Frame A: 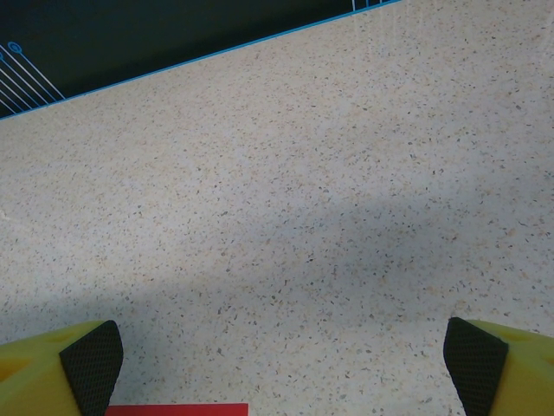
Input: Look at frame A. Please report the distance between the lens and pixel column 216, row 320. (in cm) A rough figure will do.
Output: 28 centimetres.
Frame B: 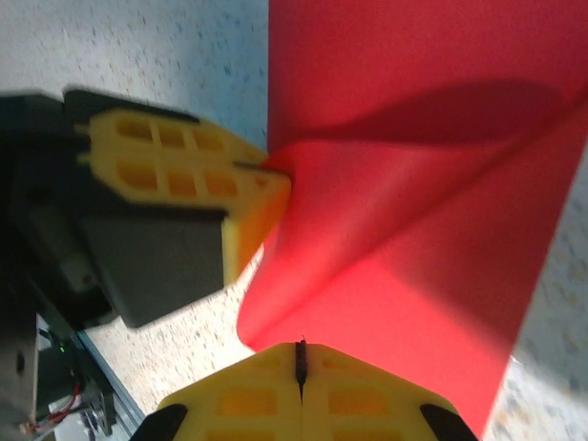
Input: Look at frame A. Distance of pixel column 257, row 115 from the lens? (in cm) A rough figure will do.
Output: 40 centimetres.
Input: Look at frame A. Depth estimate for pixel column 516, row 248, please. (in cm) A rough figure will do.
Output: 24 centimetres.
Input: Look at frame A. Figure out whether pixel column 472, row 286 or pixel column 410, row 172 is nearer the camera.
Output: Pixel column 472, row 286.
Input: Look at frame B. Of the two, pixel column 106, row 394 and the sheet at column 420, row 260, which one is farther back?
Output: Pixel column 106, row 394.
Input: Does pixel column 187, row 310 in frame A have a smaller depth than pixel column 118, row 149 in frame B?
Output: Nope.
